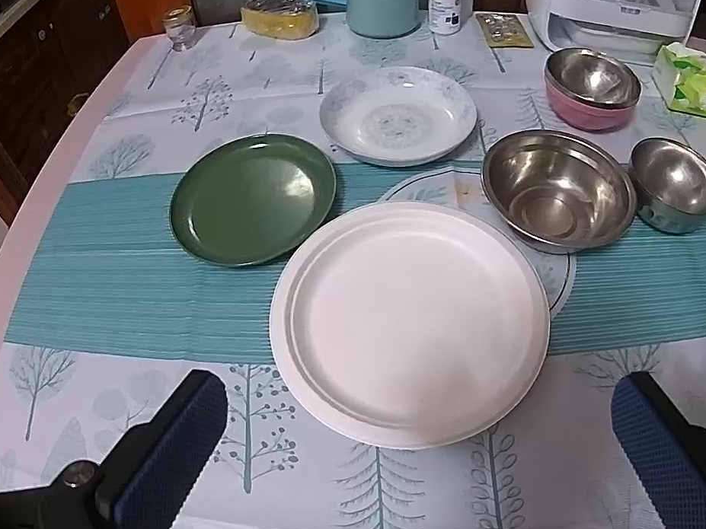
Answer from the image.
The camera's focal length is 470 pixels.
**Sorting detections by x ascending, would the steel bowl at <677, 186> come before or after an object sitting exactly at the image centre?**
After.

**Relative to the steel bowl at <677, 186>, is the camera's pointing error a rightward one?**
No.

